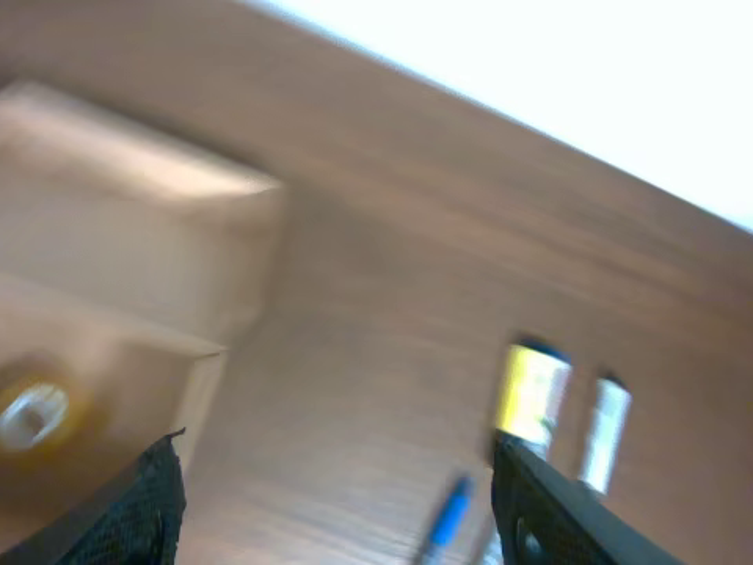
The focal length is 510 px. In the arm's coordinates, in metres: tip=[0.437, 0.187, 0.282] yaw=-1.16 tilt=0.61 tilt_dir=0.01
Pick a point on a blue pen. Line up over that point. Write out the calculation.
Blue pen: pixel (447, 510)
Spot straight below the gripper: (237, 377)
Offset right in the picture ≈ 0.168 m
Offset up in the picture ≈ -0.106 m
Picture right, in the arm's axes = (cos(yaw), sin(yaw)) = (cos(-1.16), sin(-1.16)) = (0.399, -0.917)
Picture up, in the arm's axes = (-sin(yaw), cos(yaw)) = (0.917, 0.399)
Move = offset right × picture right + offset up × picture up = 0.168 × (0.399, -0.917) + (-0.106) × (0.917, 0.399) = (-0.030, -0.196) m
New position = tip + move = (0.437, 0.187) + (-0.030, -0.196) = (0.407, -0.009) m
Length of the move = √((-0.030)² + (-0.196)²) = 0.198 m
Already lined up (within 0.02 m)? 0.198 ≥ 0.02, so no
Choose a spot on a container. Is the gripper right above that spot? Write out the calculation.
Container: pixel (47, 283)
Spot straight below the gripper: (237, 377)
Offset right in the picture ≈ -0.130 m
Offset up in the picture ≈ 0.064 m
Picture right, in the arm's axes = (cos(yaw), sin(yaw)) = (cos(-1.16), sin(-1.16)) = (0.399, -0.917)
Picture up, in the arm's axes = (-sin(yaw), cos(yaw)) = (0.917, 0.399)
Move = offset right × picture right + offset up × picture up = -0.130 × (0.399, -0.917) + 0.064 × (0.917, 0.399) = (0.007, 0.145) m
New position = tip + move = (0.437, 0.187) + (0.007, 0.145) = (0.444, 0.332) m
Length of the move = √(0.007² + 0.145²) = 0.145 m
Lined up (within 0.02 m)? 0.145 ≥ 0.02, so no
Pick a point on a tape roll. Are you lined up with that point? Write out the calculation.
Tape roll: pixel (32, 416)
Spot straight below the gripper: (237, 377)
Offset right in the picture ≈ -0.134 m
Offset up in the picture ≈ -0.025 m
Picture right, in the arm's axes = (cos(yaw), sin(yaw)) = (cos(-1.16), sin(-1.16)) = (0.399, -0.917)
Picture up, in the arm's axes = (-sin(yaw), cos(yaw)) = (0.917, 0.399)
Move = offset right × picture right + offset up × picture up = -0.134 × (0.399, -0.917) + (-0.025) × (0.917, 0.399) = (-0.076, 0.113) m
New position = tip + move = (0.437, 0.187) + (-0.076, 0.113) = (0.361, 0.300) m
Length of the move = √((-0.076)² + 0.113²) = 0.136 m
Lined up (within 0.02 m)? 0.136 ≥ 0.02, so no
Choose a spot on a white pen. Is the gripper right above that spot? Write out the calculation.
White pen: pixel (604, 432)
Spot straight below the gripper: (237, 377)
Offset right in the picture ≈ 0.320 m
Offset up in the picture ≈ -0.051 m
Picture right, in the arm's axes = (cos(yaw), sin(yaw)) = (cos(-1.16), sin(-1.16)) = (0.399, -0.917)
Picture up, in the arm's axes = (-sin(yaw), cos(yaw)) = (0.917, 0.399)
Move = offset right × picture right + offset up × picture up = 0.320 × (0.399, -0.917) + (-0.051) × (0.917, 0.399) = (0.081, -0.314) m
New position = tip + move = (0.437, 0.187) + (0.081, -0.314) = (0.518, -0.127) m
Length of the move = √(0.081² + (-0.314)²) = 0.324 m
Lined up (within 0.02 m)? 0.324 ≥ 0.02, so no
